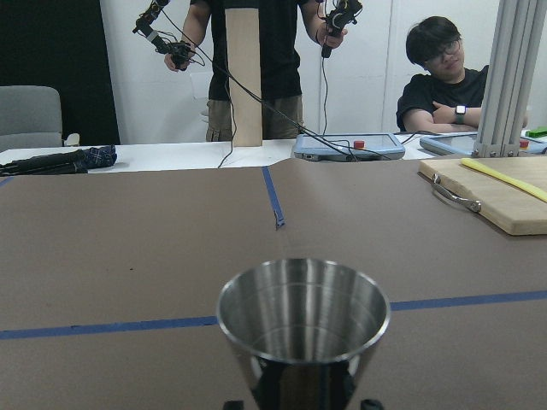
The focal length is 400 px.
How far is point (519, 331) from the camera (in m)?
0.273
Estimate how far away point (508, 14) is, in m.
0.588
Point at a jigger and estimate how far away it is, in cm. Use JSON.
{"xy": [304, 322], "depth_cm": 14.6}
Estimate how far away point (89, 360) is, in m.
0.255
